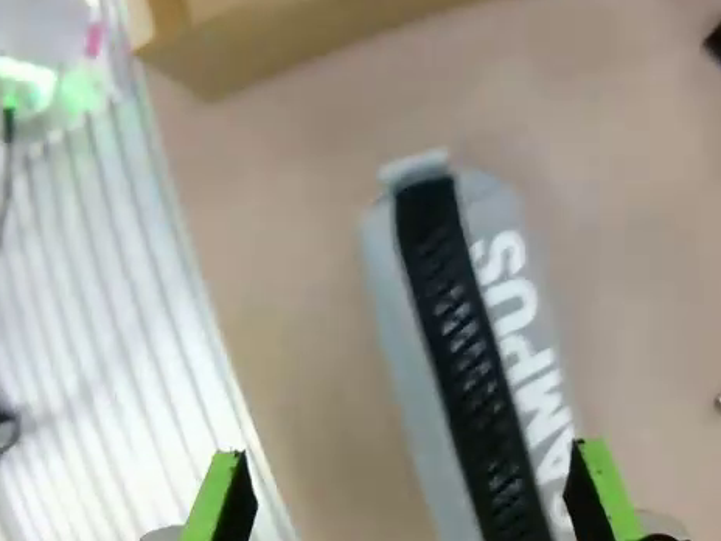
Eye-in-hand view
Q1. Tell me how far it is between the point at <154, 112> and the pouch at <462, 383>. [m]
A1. Approximately 0.254 metres

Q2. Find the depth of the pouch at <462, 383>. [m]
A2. Approximately 0.227 metres

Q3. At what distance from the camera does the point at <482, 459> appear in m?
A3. Approximately 0.224 metres

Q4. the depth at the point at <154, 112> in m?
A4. Approximately 0.338 metres

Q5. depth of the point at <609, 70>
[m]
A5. Approximately 0.287 metres

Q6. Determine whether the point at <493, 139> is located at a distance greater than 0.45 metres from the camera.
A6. No

